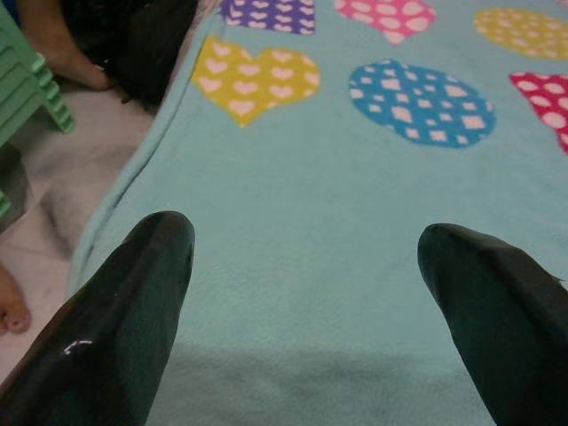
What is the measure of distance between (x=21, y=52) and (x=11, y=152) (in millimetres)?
228

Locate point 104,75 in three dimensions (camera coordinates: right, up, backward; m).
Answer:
(-0.462, 0.345, -0.903)

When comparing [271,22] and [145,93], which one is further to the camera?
[145,93]

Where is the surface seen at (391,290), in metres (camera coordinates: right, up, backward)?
(0.059, -0.045, -0.205)

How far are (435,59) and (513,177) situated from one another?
0.18 metres

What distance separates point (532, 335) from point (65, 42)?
1006 mm

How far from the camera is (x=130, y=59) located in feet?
2.65

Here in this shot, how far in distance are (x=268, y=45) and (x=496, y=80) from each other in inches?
9.38

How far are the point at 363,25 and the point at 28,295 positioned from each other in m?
0.70

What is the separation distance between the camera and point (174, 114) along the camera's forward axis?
28.1 cm

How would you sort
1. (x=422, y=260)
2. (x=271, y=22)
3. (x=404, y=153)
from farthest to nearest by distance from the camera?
1. (x=271, y=22)
2. (x=404, y=153)
3. (x=422, y=260)

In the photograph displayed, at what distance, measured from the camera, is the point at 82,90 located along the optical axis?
0.93 metres

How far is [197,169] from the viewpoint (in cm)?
24.7

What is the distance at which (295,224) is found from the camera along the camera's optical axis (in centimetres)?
22.8

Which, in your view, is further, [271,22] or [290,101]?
[271,22]

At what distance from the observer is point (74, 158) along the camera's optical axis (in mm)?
813

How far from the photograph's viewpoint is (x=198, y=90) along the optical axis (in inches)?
12.00

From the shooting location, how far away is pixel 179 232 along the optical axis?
0.297ft

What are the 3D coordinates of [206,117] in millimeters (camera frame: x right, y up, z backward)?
(-64, 75, -284)

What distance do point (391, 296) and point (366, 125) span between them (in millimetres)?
154

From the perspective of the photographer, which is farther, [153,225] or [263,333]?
[263,333]

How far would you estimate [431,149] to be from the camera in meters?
0.29

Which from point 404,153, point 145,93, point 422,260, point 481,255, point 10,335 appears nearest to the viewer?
point 481,255
